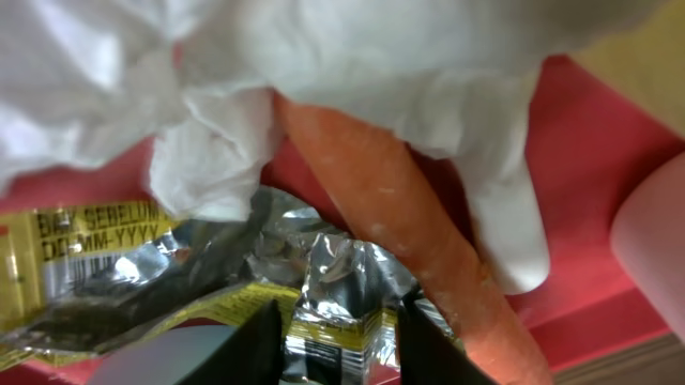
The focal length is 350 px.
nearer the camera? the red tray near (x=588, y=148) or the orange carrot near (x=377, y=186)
orange carrot
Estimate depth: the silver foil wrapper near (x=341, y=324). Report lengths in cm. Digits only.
8.4
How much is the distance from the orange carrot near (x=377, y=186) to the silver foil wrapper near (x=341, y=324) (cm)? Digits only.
3.6
